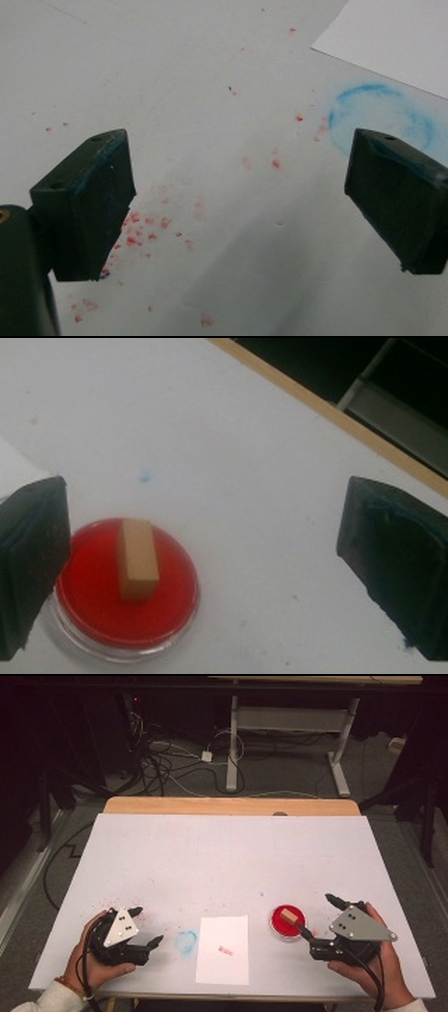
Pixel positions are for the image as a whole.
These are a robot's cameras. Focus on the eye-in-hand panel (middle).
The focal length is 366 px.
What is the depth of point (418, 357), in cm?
139.0
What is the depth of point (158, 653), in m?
0.185
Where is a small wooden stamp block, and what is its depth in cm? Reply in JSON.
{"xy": [138, 559], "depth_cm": 17.4}
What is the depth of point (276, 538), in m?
0.269
